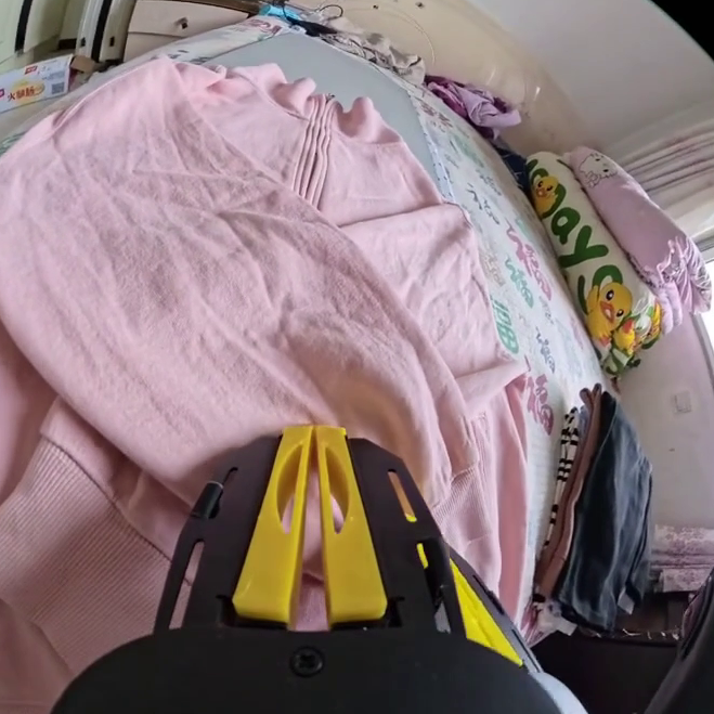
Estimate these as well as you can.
d(the bed near (540, 261), the point at (271, 353)) - 0.99 metres
measured distance the point at (470, 321) to the point at (554, 407) - 0.31 metres
the point at (255, 385) distance from the point at (536, 370) - 0.52 metres
foreground pick, the point at (480, 543) vs the bed near (540, 261) - the point at (480, 543)
the point at (554, 407) compared to the point at (271, 353), nearer - the point at (271, 353)
3D distance between the point at (255, 352) and the point at (480, 543) - 0.27 metres
range to the point at (536, 370) - 0.51 metres
